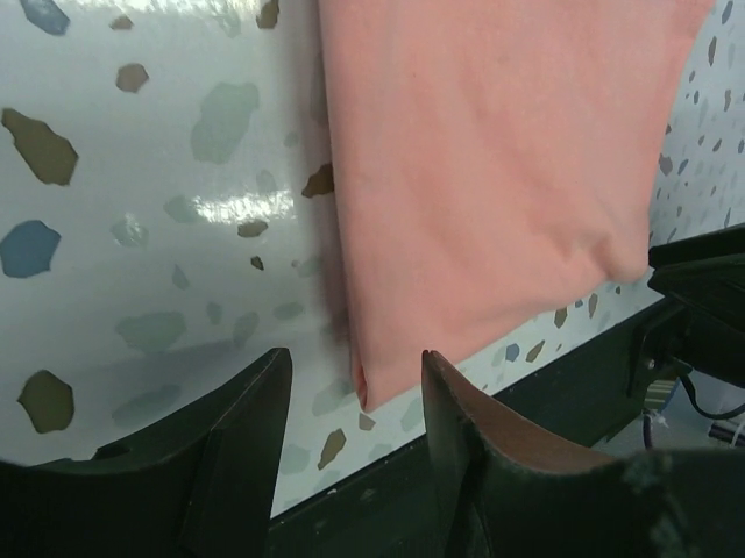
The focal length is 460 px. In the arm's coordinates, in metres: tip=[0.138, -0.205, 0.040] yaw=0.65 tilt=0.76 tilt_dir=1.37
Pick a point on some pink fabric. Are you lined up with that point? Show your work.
Pink fabric: pixel (497, 124)
Spot straight below the gripper: (304, 319)
Gap right in the picture ≈ 0.081 m
Gap up in the picture ≈ 0.070 m
Picture right, in the arm's axes = (cos(yaw), sin(yaw)) = (cos(0.65), sin(0.65)) = (0.796, 0.605)
Picture up, in the arm's axes = (-sin(yaw), cos(yaw)) = (-0.605, 0.796)
Move = gap right · picture right + gap up · picture up = 0.081 · (0.796, 0.605) + 0.070 · (-0.605, 0.796) = (0.022, 0.105) m
New position = tip + move = (0.138, -0.205) + (0.022, 0.105) = (0.160, -0.100) m
Distance to move = √(0.022² + 0.105²) = 0.107 m
Lined up (within 0.02 m)? 0.107 ≥ 0.02, so no
